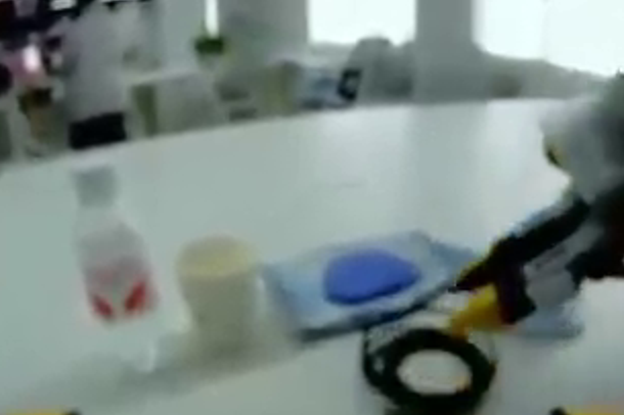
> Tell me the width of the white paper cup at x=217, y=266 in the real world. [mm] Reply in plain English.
Measured across, the white paper cup at x=217, y=266 comes to 58 millimetres.
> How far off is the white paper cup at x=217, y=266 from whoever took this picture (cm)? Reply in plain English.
In this image, the depth of the white paper cup at x=217, y=266 is roughly 34.5 centimetres.
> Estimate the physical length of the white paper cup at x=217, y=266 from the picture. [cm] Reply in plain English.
Lengthwise, the white paper cup at x=217, y=266 comes in at around 9.8 centimetres.
